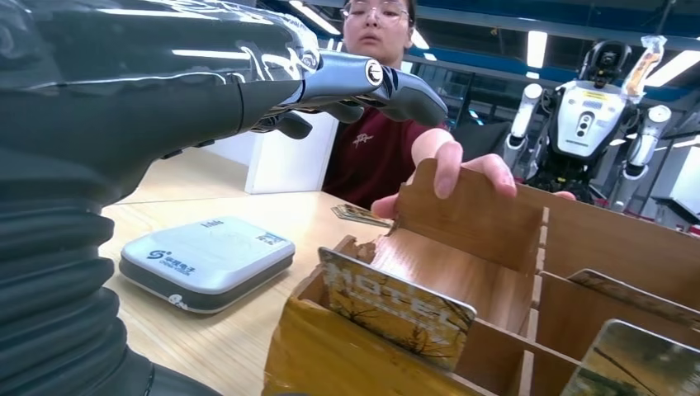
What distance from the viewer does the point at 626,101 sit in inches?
54.91
